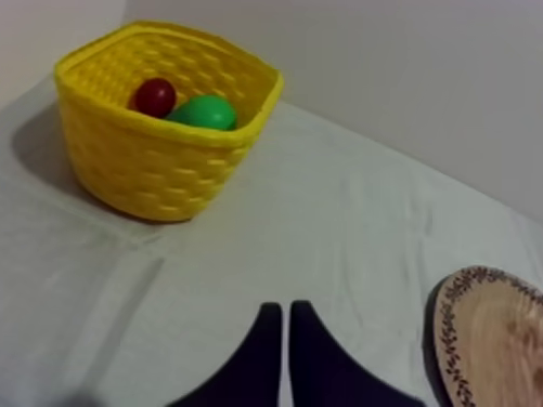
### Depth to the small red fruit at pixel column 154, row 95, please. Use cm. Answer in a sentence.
The z-distance from the camera to the small red fruit at pixel column 154, row 95 is 44 cm.

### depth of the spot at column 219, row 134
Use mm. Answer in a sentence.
The camera sees the spot at column 219, row 134 at a depth of 293 mm.

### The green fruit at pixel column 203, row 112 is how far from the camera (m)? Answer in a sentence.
The camera is separated from the green fruit at pixel column 203, row 112 by 0.41 m.

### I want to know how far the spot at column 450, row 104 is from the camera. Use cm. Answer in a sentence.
Seen from the camera, the spot at column 450, row 104 lies at a depth of 59 cm.

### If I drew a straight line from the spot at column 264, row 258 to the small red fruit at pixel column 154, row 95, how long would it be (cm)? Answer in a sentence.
The spot at column 264, row 258 and the small red fruit at pixel column 154, row 95 are 22 cm apart.

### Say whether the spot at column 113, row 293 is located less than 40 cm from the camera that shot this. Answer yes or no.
yes

